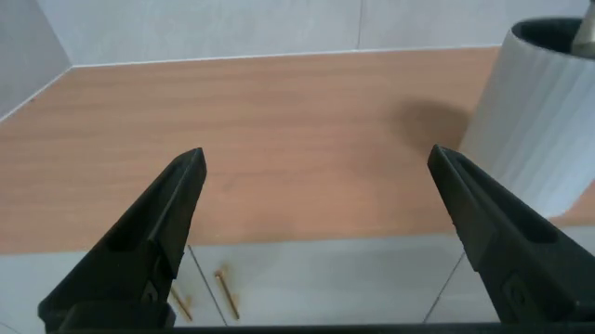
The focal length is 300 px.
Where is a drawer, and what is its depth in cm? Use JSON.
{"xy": [364, 281], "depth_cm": 48.1}
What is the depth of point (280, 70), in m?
0.748
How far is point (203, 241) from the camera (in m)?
0.364
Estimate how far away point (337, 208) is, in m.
0.398
